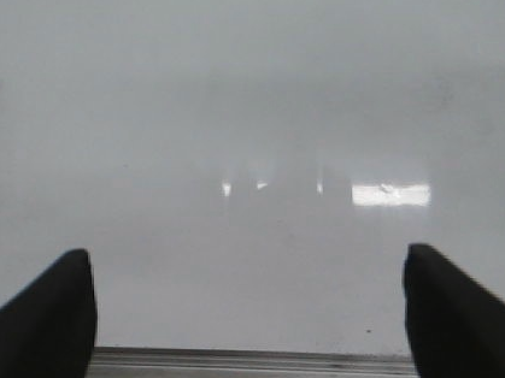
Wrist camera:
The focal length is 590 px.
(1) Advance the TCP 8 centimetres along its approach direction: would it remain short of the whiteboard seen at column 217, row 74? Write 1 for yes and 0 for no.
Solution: 1
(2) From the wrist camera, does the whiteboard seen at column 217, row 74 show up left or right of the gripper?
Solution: left
